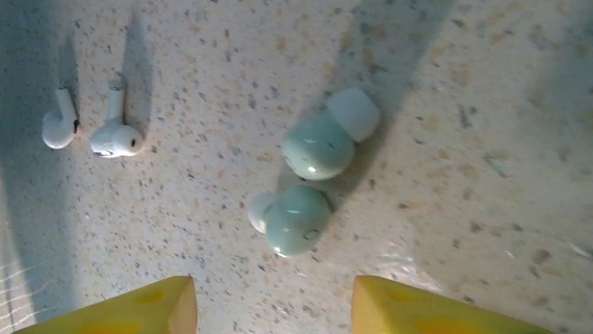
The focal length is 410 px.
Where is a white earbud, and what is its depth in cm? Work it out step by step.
Position in the image: (59, 126)
Opposite edges: (49, 147), (71, 99)
Size in the image = √((71 - 49)² + (147 - 99)²) = 53 px
Actual size ≈ 2.7 cm
Depth = focal length · actual size / size in the image = 410 · 2.7 / 53 = 20.9 cm
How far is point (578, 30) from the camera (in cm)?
6.8
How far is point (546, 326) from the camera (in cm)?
8.2
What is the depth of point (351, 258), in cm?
11.1
